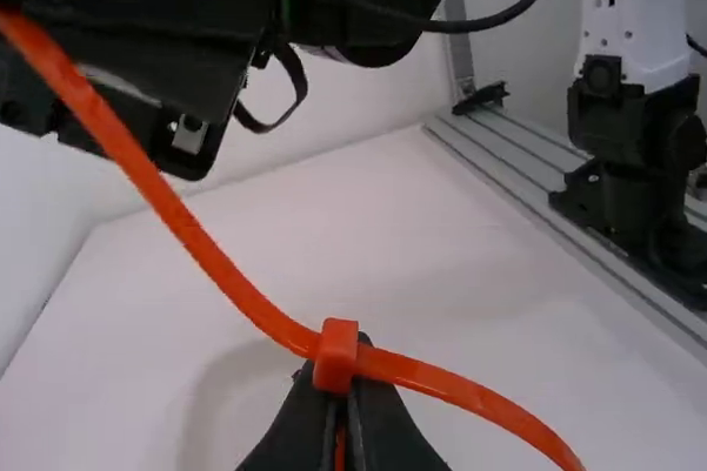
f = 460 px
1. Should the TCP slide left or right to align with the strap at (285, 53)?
left
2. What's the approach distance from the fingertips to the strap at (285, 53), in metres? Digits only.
0.112
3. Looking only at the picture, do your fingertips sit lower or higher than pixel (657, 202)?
lower
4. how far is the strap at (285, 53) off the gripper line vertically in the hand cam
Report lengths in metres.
up 0.044
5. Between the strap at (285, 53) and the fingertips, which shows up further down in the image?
the fingertips
